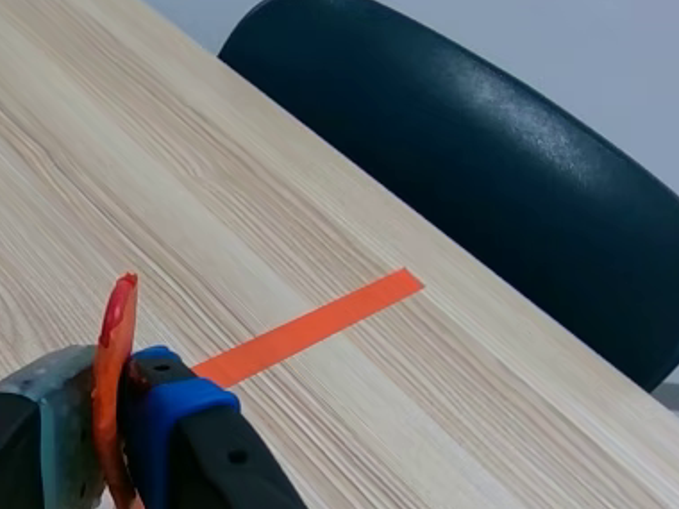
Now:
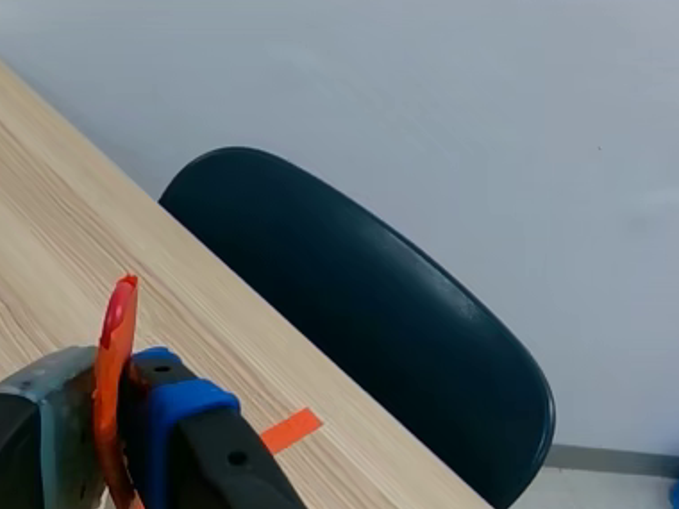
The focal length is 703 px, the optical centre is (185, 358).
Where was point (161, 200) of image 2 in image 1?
[222, 52]
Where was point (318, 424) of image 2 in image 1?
[420, 286]
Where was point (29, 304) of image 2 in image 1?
[71, 148]
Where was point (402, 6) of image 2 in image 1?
out of view
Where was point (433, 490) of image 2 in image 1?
[564, 363]
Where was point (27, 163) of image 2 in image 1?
[67, 13]
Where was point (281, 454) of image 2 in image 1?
[378, 316]
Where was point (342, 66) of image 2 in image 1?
out of view
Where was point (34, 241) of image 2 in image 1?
[76, 88]
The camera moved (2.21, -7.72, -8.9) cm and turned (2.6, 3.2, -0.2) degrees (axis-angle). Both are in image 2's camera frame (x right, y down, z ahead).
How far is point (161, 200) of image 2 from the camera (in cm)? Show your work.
Same point in image 1: (222, 52)
Lens distortion: small
With the camera's turn undone = (222, 52) rotated by (-2.6, -3.2, 0.2) degrees = (183, 90)
Disparity in y = 90 - 200 = -110 px
Pixels from centre = 90 - 358 = -268 px
Depth = (focal length * move down - pixels from centre * move ahead) / disparity = (703 * (-7.72) - (-268) * (-8.9)) / (-110) = (-5427.16 - 2385.2) / (-110) = -7812.36 / (-110) = 71.0 cm
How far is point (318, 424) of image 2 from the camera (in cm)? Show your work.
Same point in image 1: (420, 286)
Lens distortion: small
With the camera's turn undone = (420, 286) rotated by (-2.6, -3.2, 0.2) degrees = (377, 320)
Disparity in y = 320 - 424 = -104 px
Pixels from centre = 320 - 358 = -38 px
Depth = (focal length * move down - pixels from centre * move ahead) / disparity = (703 * (-7.72) - (-38) * (-8.9)) / (-104) = (-5427.16 - 338.2) / (-104) = -5765.36 / (-104) = 55.4 cm
